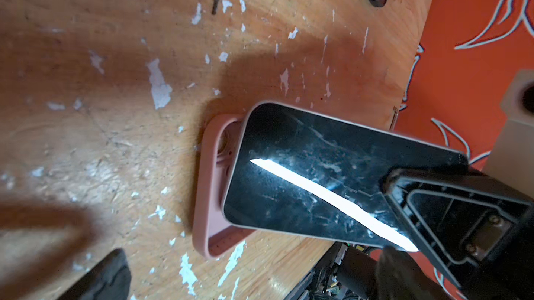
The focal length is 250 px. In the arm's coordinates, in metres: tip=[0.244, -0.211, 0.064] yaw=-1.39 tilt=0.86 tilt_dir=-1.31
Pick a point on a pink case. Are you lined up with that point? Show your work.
Pink case: at (216, 235)
Going straight down, the gripper lands at: (168, 200)
Error right in the image ≈ 0.025 m
Error up in the image ≈ -0.037 m
Image right, in the arm's axes = (cos(yaw), sin(yaw)) = (cos(-1.39), sin(-1.39)) = (0.180, -0.984)
Image up, in the arm's axes = (-sin(yaw), cos(yaw)) = (0.984, 0.180)
Move = error right * image right + error up * image up = 0.025 * (0.180, -0.984) + (-0.037) * (0.984, 0.180) = (-0.032, -0.031) m
Target = tip + move = (0.244, -0.211) + (-0.032, -0.031) = (0.212, -0.242) m
Distance to move = sqrt((-0.032)^2 + (-0.031)^2) = 0.045 m
Lined up (within 0.02 m)? 0.045 >= 0.02, so no
